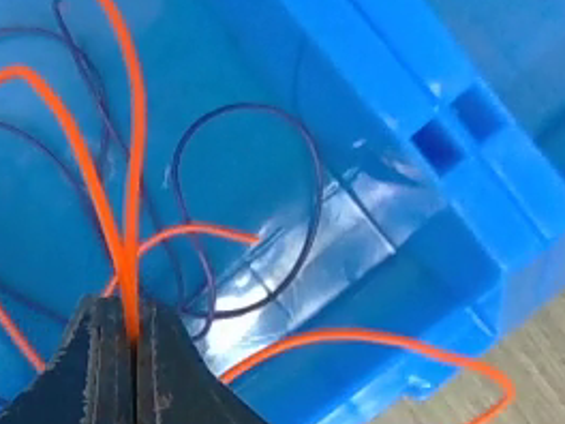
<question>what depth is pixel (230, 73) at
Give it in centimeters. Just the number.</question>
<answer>28.3</answer>
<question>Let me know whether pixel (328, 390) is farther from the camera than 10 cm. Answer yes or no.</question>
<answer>Yes.</answer>
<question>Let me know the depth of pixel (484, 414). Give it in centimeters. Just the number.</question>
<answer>30.6</answer>
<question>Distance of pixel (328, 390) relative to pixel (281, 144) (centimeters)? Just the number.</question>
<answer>8.5</answer>
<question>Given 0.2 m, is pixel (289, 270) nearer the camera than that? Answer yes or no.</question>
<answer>No.</answer>
